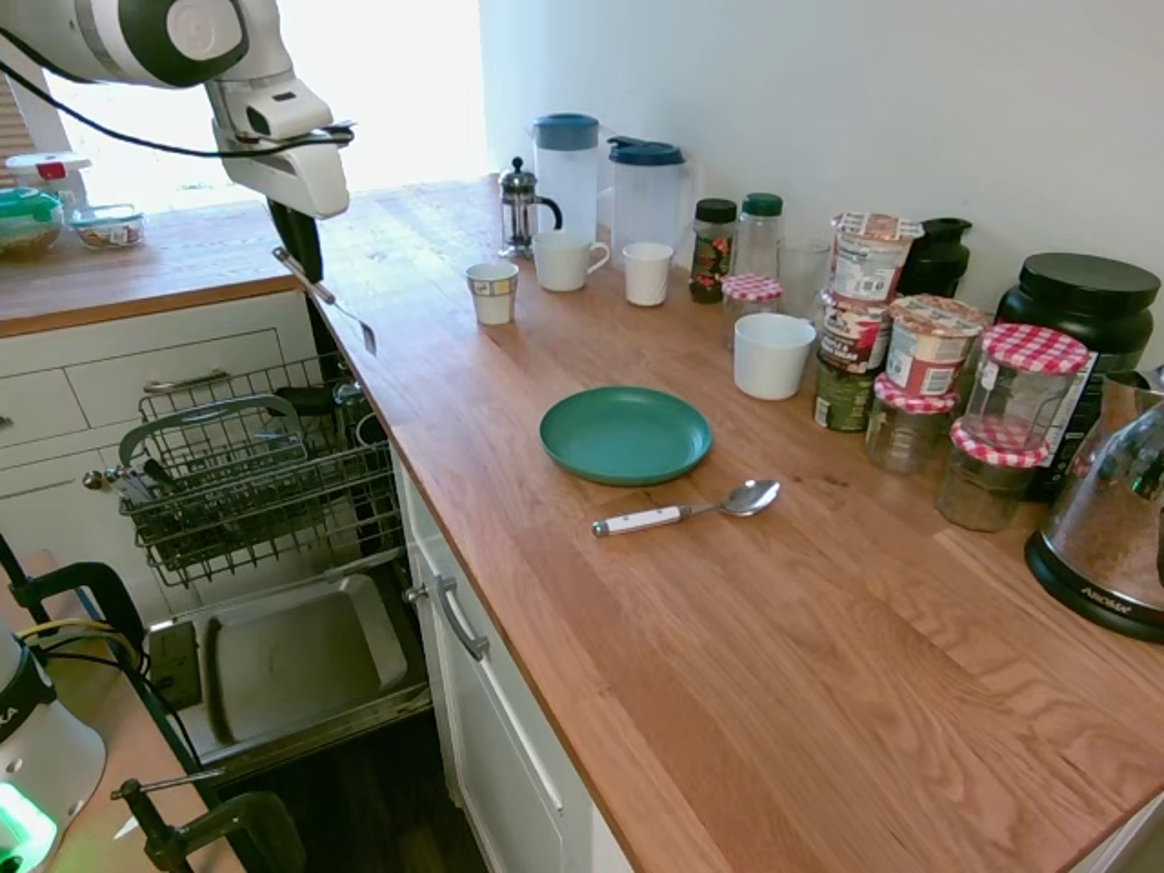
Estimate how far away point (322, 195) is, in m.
0.689
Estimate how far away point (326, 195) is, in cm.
69.1
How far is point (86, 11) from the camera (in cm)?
55.3
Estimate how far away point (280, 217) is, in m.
0.779
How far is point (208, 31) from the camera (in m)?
0.585
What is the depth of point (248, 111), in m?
0.655
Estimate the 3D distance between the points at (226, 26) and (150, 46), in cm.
6.8
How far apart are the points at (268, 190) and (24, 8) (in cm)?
22.9
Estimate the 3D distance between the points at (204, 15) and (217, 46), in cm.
2.3
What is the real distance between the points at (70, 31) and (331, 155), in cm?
21.3
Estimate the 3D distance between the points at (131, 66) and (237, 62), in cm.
9.5
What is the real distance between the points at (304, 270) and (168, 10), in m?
0.290
